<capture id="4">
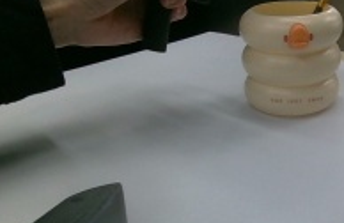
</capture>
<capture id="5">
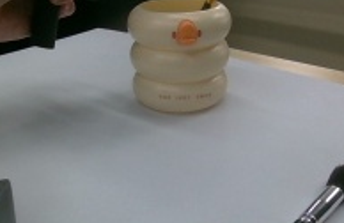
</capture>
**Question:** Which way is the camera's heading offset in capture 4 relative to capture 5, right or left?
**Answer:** left

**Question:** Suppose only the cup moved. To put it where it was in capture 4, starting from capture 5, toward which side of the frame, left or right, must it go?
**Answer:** right

